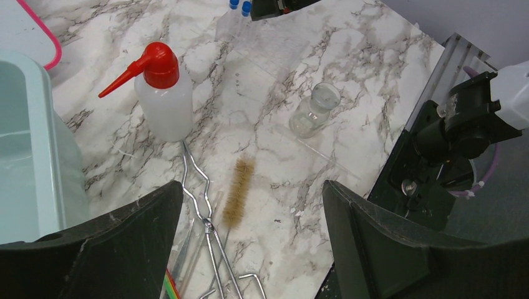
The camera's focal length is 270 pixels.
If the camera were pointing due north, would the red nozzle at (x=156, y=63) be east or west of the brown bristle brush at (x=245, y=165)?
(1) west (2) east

(1)

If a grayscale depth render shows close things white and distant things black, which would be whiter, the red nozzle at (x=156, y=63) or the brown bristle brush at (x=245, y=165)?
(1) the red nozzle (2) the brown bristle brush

(1)

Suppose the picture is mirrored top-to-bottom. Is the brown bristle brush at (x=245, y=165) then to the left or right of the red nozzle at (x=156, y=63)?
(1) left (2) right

(2)

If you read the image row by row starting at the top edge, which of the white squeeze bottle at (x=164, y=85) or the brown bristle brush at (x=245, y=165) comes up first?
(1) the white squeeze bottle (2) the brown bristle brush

(1)

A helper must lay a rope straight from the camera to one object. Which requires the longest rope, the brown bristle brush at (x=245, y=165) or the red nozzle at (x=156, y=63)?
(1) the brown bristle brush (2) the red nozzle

(1)

